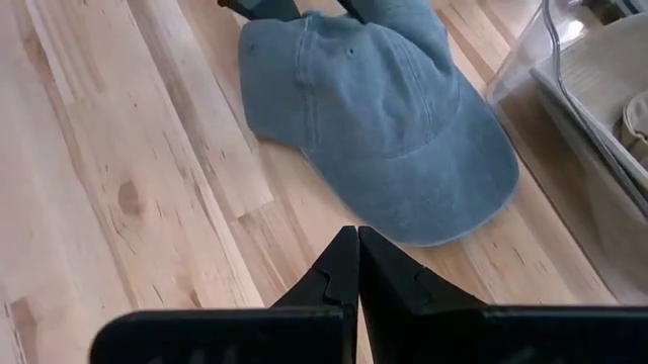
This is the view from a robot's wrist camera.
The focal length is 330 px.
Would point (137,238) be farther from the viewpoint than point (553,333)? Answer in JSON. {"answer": true}
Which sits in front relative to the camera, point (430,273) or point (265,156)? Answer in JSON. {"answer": "point (430,273)"}
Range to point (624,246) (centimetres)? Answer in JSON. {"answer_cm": 23.9}
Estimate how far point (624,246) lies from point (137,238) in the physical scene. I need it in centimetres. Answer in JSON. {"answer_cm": 37.5}
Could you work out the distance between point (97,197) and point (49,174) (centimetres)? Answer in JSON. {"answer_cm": 5.0}
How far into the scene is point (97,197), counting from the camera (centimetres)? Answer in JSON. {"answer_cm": 27.4}
